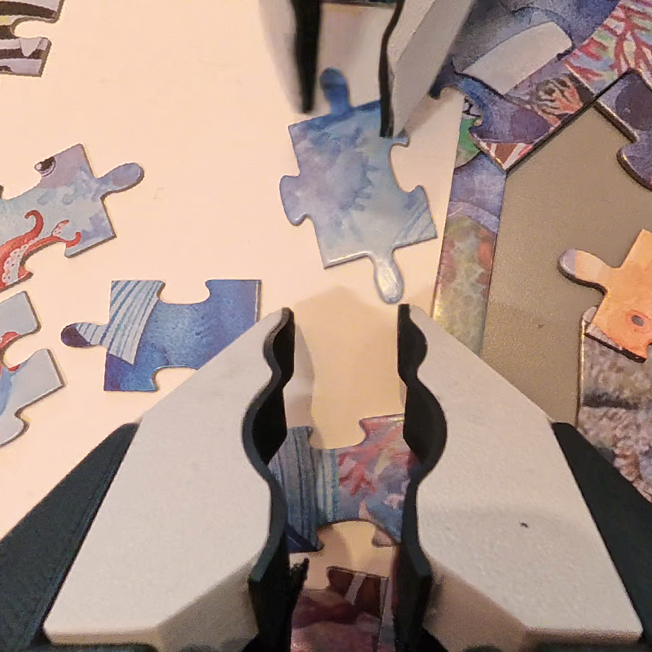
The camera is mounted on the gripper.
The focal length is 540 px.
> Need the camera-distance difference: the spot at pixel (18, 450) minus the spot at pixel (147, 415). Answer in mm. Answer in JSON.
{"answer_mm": 69}
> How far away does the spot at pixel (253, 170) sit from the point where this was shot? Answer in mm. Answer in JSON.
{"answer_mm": 173}
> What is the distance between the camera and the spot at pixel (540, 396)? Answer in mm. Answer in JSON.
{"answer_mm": 145}
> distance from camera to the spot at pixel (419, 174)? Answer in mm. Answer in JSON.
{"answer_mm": 165}
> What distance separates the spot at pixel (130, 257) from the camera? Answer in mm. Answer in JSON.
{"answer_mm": 174}
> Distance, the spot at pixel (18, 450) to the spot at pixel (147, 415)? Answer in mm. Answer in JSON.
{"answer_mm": 95}
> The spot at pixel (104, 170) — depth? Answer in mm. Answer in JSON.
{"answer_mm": 182}
